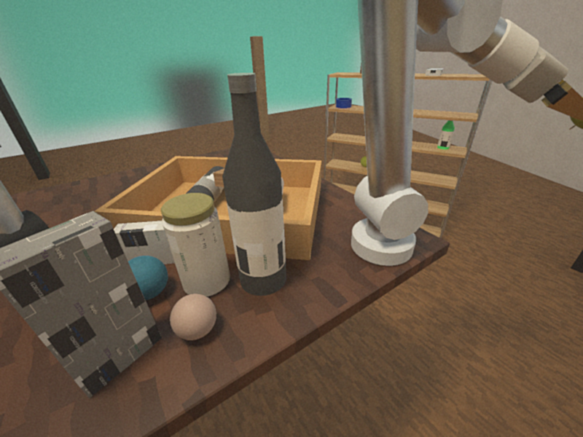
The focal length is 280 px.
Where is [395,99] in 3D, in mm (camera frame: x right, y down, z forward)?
(130, -149, 346)

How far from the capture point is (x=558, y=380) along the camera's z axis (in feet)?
3.467

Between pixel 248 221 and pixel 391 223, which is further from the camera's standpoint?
pixel 391 223

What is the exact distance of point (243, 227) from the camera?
0.362 m

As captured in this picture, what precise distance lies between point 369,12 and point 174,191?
610 mm

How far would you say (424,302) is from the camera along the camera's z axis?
138.8 centimetres

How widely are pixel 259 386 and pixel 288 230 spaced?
2.873ft

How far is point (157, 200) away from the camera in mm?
672

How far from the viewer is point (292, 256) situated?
496 mm

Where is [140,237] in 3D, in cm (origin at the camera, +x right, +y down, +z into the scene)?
(-25.1, 3.2, 46.1)

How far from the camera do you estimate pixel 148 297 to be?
0.404 metres

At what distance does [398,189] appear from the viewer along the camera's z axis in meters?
0.419

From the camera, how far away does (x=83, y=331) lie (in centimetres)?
27.9

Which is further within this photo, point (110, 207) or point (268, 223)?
point (110, 207)

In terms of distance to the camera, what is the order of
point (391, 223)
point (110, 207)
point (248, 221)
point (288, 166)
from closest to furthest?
point (248, 221) < point (391, 223) < point (110, 207) < point (288, 166)

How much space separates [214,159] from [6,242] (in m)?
0.453

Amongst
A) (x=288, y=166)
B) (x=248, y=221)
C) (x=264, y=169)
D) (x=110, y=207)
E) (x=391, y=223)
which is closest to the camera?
(x=264, y=169)

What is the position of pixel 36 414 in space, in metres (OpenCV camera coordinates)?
(-0.272, 0.209, 0.294)

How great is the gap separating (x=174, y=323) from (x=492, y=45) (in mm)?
582

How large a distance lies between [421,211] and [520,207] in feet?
7.588

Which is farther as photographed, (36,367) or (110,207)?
(110,207)

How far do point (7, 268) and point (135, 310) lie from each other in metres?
0.132

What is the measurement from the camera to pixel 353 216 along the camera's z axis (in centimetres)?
61.4
